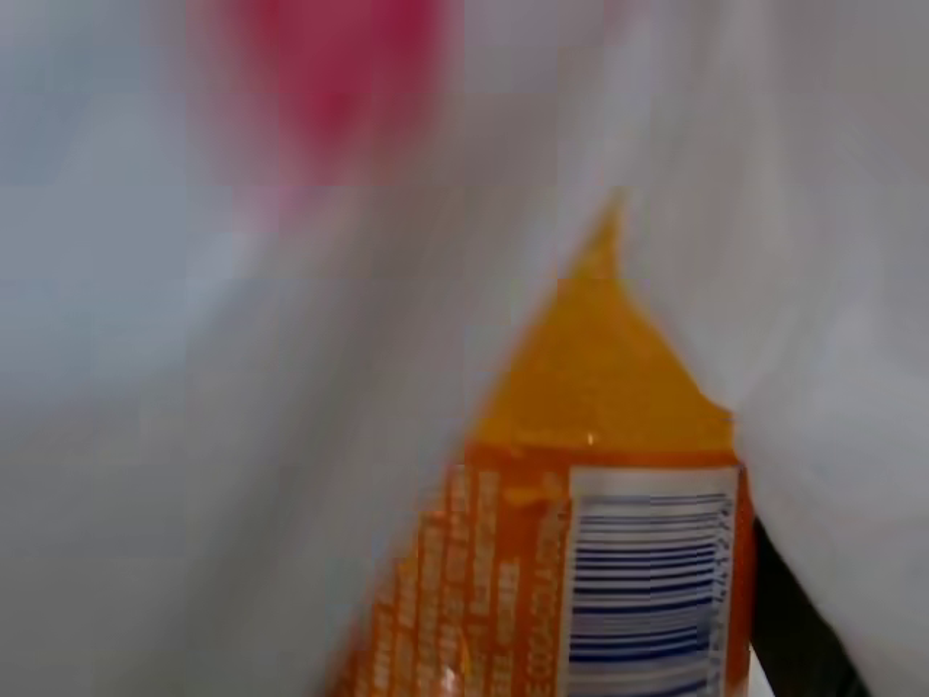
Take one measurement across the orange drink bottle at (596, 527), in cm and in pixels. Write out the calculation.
Physical span ≈ 4.1 cm
Endpoints: (464, 450), (750, 617)
Apparent span = √((750 - 464)² + (617 - 450)²) = 331 px
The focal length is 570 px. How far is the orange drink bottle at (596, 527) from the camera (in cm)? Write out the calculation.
Distance = focal length · physical span / apparent span = 570 · 4.1 / 331 = 7.1 cm
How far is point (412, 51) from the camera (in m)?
0.093
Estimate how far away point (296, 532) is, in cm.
7.6
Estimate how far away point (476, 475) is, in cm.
6.9
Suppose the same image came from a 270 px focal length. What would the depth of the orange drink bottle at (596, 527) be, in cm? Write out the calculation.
Distance = focal length · physical span / apparent span = 270 · 4.1 / 331 = 3.3 cm
